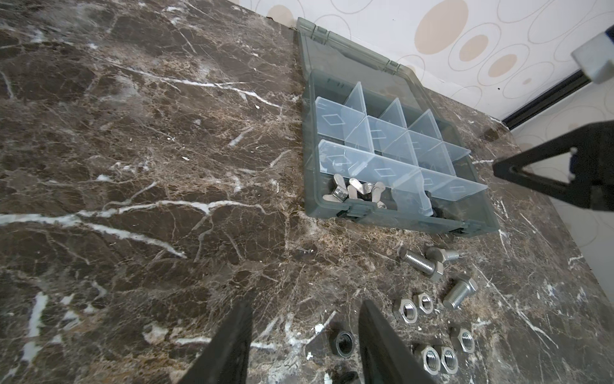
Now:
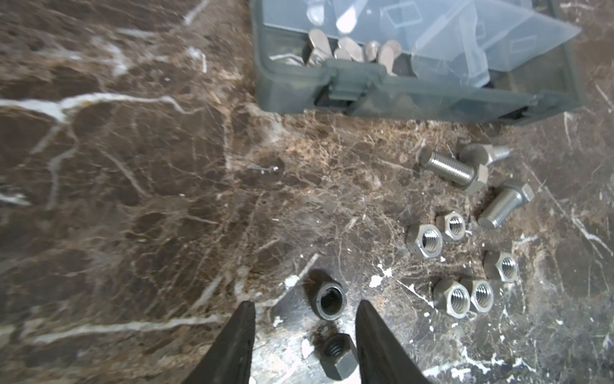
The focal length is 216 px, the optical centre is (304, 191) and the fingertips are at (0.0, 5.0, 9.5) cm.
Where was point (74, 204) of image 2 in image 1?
[207, 260]
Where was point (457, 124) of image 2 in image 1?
[423, 233]
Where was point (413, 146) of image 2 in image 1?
[395, 244]
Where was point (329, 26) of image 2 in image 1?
[344, 173]
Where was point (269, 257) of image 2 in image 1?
[306, 308]
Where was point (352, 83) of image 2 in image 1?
[359, 209]
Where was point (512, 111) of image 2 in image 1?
[454, 229]
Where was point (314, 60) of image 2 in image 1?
[337, 192]
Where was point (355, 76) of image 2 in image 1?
[361, 207]
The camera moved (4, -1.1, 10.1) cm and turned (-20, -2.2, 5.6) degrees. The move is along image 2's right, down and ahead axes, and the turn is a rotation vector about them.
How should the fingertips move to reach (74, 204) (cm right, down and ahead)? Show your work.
In image 1: (207, 260)
Lens distortion: small
With the camera's turn undone = (207, 260) rotated by (20, 2.2, -5.6) degrees = (225, 190)
Shift in x = 225 - 74 = 151 px
Pixels from centre = 225 - 304 = -79 px
Depth = (focal length * move right - pixels from centre * move ahead) / shift = (216 * 4 - (-79) * 10.1) / 151 = (864 - (-797.9)) / 151 = 1661.9 / 151 = 11.0 cm
Right of the camera = (x - centre x) * depth / focal length = (74 - 304) * 11.0 / 216 = -11.7 cm
Down from the camera = (y - centre y) * depth / focal length = (204 - 191) * 11.0 / 216 = 0.7 cm
Offset = (right, down, depth) - fingertips = (-11.7, 0.7, 11.0) - (0.0, 5.0, 9.5) = (-11.7, -4.3, 1.5) cm
Between the fingers? no
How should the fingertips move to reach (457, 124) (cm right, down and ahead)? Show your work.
In image 1: (423, 233)
Lens distortion: small, but non-square pixels can throw off triangulation
Depth ≈ 21.1 cm
Right of the camera ≈ 15.0 cm
Down from the camera ≈ -6.1 cm
Offset = (right, down, depth) - fingertips = (15.0, -6.1, 21.1) - (0.0, 5.0, 9.5) = (15.0, -11.1, 11.6) cm
Between the fingers? no
